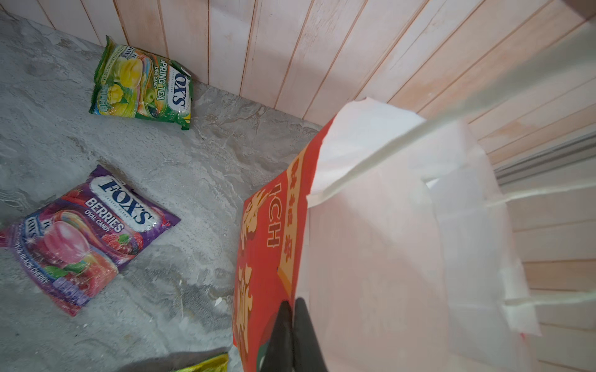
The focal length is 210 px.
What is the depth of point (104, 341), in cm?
26.6
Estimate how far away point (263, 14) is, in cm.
31.6
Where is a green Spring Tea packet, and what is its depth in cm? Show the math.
Pixel: (142, 85)
Endpoints: (138, 118), (150, 53)
Span in the image = √((150 - 138)² + (118 - 53)²) = 66 px
Physical span ≈ 11.0 cm
Depth = focal length · physical span / span in the image = 210 · 11.0 / 66 = 35.0 cm
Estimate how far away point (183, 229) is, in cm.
33.6
